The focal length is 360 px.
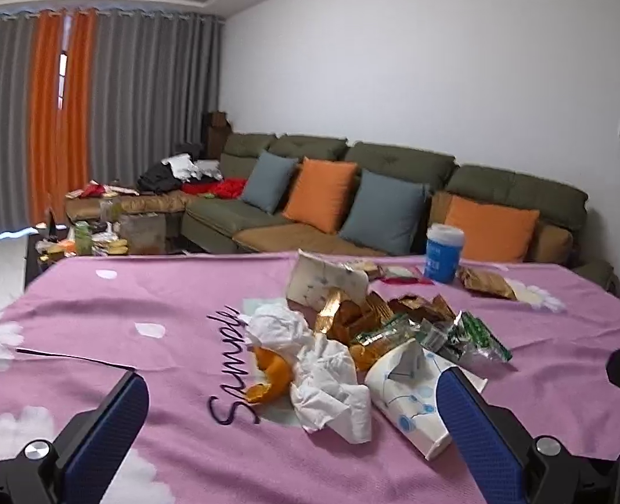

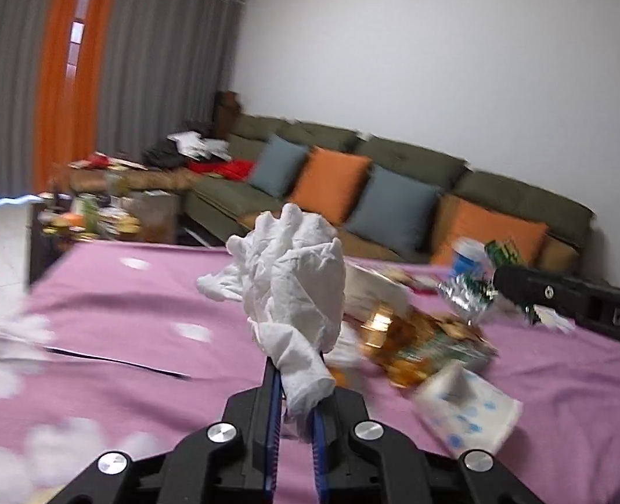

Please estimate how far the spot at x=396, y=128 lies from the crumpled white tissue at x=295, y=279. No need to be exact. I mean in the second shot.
Approx. 220 centimetres.

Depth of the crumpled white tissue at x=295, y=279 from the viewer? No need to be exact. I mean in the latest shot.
Approx. 12 centimetres.

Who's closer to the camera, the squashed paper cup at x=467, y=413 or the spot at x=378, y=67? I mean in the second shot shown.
The squashed paper cup at x=467, y=413.

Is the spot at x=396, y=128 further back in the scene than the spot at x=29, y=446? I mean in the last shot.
Yes.

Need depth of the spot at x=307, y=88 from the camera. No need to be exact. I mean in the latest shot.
Approx. 266 centimetres.

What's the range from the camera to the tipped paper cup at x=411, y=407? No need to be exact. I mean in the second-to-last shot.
Approx. 22 centimetres.

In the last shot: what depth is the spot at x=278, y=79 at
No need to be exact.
Approx. 292 centimetres.

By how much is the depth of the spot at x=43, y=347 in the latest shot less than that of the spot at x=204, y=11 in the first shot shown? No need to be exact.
284 centimetres.

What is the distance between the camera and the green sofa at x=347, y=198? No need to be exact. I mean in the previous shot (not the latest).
Approx. 190 centimetres.

